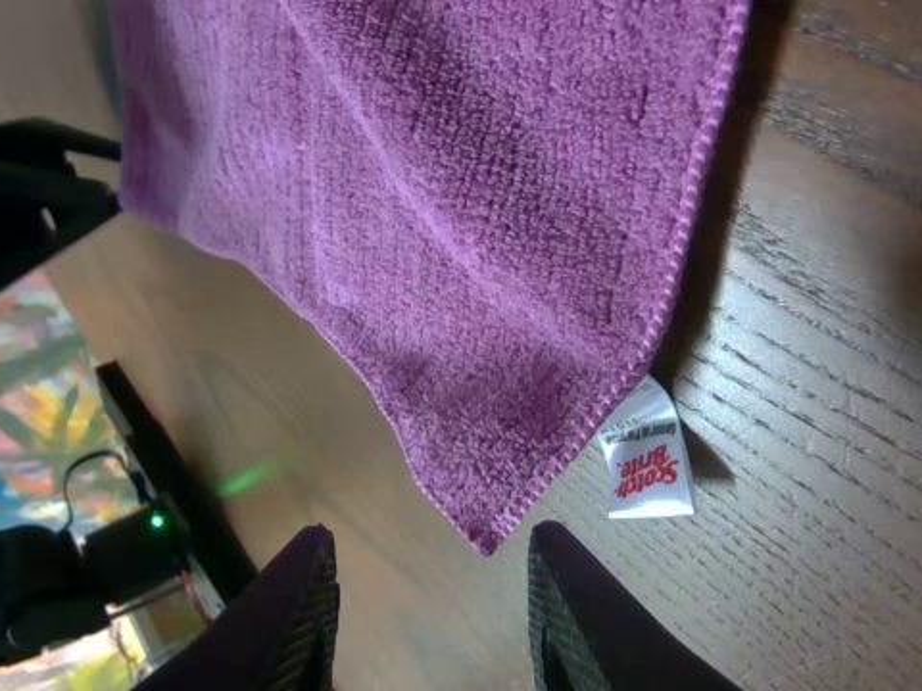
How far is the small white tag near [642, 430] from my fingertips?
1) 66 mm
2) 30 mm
1
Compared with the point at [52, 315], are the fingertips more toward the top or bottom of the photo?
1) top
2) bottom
2
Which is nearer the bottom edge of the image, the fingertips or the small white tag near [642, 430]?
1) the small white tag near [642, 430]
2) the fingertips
2
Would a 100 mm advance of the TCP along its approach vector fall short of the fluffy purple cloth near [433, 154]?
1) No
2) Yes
1
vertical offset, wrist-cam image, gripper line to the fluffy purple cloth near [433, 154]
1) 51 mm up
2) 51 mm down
1
